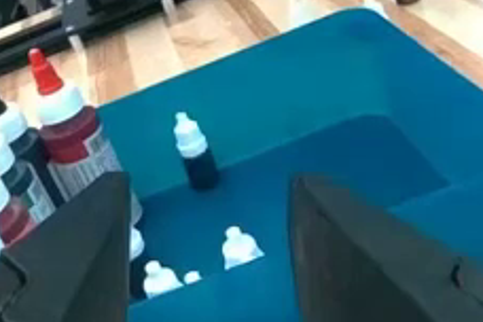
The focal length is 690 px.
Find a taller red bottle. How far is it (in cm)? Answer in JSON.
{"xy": [64, 111], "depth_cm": 35.2}
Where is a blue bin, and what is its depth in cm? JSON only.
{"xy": [337, 102], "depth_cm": 42.8}
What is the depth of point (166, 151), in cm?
42.9
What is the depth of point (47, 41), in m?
0.760
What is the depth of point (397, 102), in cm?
40.4
